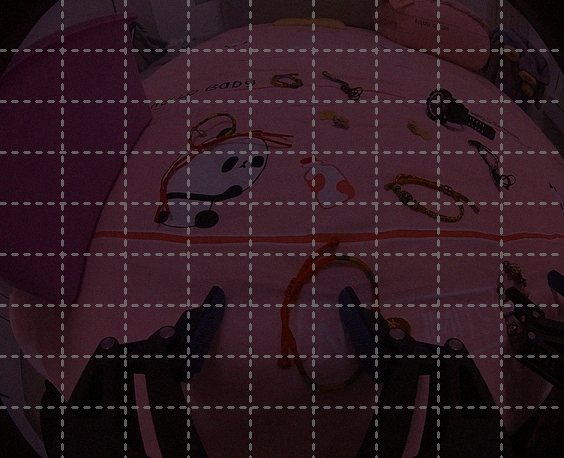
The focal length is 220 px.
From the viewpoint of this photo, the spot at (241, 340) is 100 mm away.
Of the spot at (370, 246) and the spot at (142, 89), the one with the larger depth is the spot at (142, 89).
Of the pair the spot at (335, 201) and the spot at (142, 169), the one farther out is the spot at (142, 169).
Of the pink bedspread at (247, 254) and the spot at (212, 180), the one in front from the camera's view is the pink bedspread at (247, 254).
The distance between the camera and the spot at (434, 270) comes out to 109 mm.
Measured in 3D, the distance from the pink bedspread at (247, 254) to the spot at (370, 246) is 73 mm.
